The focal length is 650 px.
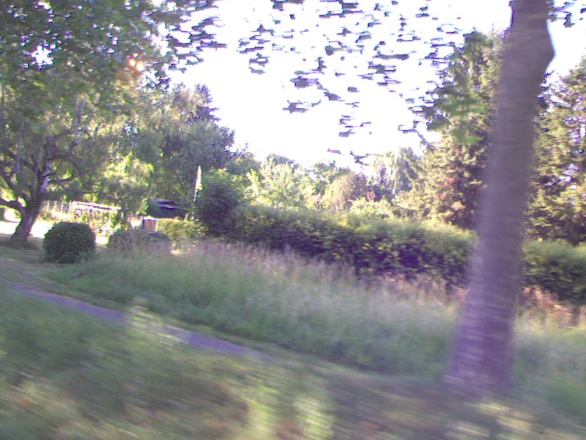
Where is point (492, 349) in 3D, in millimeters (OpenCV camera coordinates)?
(1664, 1041, 5196)

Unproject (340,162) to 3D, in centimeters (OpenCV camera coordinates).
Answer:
(68, -77, 906)

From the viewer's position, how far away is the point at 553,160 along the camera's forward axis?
111 ft

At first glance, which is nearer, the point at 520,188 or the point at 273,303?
the point at 520,188

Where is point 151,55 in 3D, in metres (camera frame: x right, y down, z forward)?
(-3.41, -3.86, 16.62)

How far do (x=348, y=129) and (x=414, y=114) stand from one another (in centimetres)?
111

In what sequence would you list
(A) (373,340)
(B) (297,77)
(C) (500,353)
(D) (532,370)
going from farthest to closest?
(A) (373,340)
(D) (532,370)
(B) (297,77)
(C) (500,353)

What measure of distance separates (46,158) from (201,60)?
21.5 meters

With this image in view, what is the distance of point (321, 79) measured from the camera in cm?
966

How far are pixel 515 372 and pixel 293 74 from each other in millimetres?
6822

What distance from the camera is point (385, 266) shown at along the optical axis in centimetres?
2186

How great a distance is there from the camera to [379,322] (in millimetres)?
15116

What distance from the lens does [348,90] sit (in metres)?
9.51

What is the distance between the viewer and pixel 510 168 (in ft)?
17.7

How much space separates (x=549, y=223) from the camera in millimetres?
34718

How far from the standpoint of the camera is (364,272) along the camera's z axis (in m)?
22.1

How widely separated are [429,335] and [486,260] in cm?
947

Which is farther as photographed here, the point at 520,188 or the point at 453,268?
the point at 453,268

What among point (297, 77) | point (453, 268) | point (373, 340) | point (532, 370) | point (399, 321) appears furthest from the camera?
point (453, 268)

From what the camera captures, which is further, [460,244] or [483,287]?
[460,244]

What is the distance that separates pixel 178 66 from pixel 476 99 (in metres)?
4.37

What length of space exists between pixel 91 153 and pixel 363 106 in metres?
23.8

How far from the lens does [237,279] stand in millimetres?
19515
